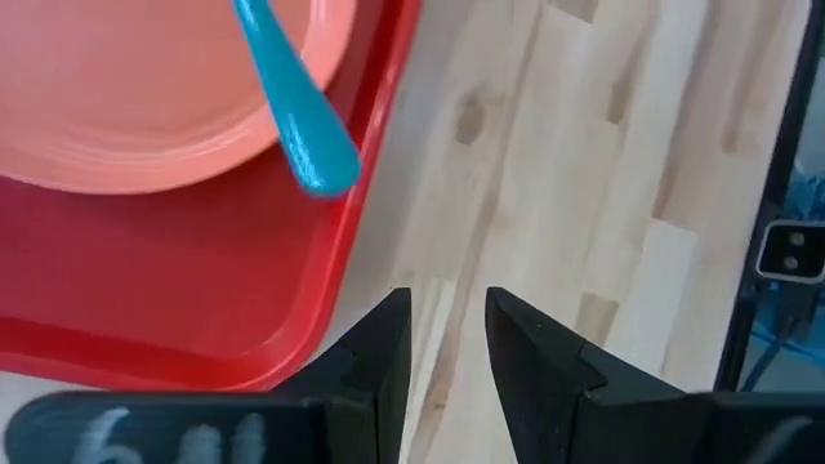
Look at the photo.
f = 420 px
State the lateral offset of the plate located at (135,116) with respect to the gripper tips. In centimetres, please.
17.4 cm left

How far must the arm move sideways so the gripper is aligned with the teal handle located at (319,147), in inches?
1.5 in left

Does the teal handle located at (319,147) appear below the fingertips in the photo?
no

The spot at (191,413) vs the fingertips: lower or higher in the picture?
lower

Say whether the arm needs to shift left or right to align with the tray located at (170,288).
left

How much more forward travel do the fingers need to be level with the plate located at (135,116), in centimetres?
15.3 cm

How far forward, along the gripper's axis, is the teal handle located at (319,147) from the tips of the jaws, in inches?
1.1 in

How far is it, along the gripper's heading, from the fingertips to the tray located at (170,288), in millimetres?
124 mm

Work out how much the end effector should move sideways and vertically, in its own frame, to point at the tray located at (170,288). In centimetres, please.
15.6 cm left; 5.8 cm down

